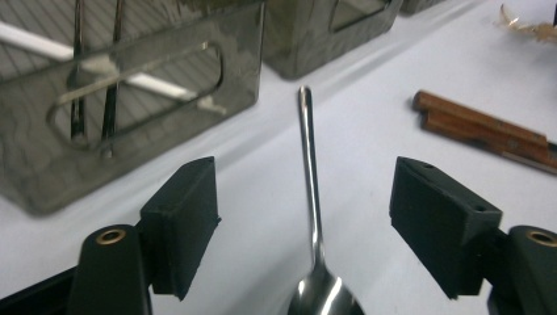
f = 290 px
Tell me how far it is between the spoon at <313, 217> and the point at <522, 80>.
around 25.5 cm
How far does the camera sit from the spoon at <313, 217>?
around 16.2 cm
Quick one: depth of the point at <520, 126>?
around 21.2 cm
Determine whether the point at <419, 61> or the point at <259, 290> is closer to the camera.
the point at <259, 290>
How far off is the point at <400, 184> from whoever took this picture?
around 9.5 cm
Along the viewing direction, how far away is the point at <206, 235>?
around 9.1 cm
What's the depth of the point at <175, 192> in this frame?
around 7.6 cm
